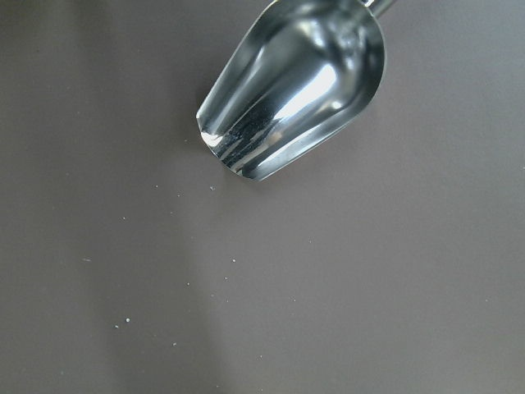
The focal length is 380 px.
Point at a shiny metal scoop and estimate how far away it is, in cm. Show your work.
Position in the image: (301, 74)
Edges: (243, 39), (356, 114)
Size in pixels = sqrt((356 - 243)^2 + (114 - 39)^2) = 136 px
Real size: about 9.6 cm
Depth = focal length * real size / size in pixels = 380 * 9.6 / 136 = 26.8 cm
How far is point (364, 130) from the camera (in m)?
0.30
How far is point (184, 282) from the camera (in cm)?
31.3
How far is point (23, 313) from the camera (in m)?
0.31
